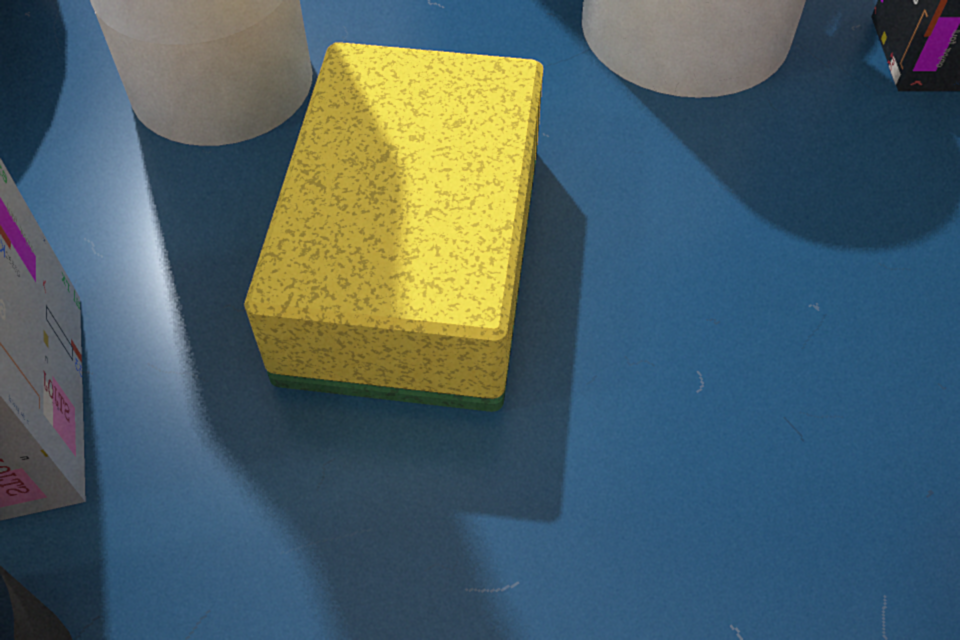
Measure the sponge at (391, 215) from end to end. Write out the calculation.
True size ≈ 10.0 cm
Endpoints: (368, 397), (414, 49)
Size in pixels = sqrt((414 - 368)^2 + (397 - 49)^2) = 351 px
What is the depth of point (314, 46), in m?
0.335
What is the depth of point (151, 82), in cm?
29.0
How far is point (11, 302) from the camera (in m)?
0.215
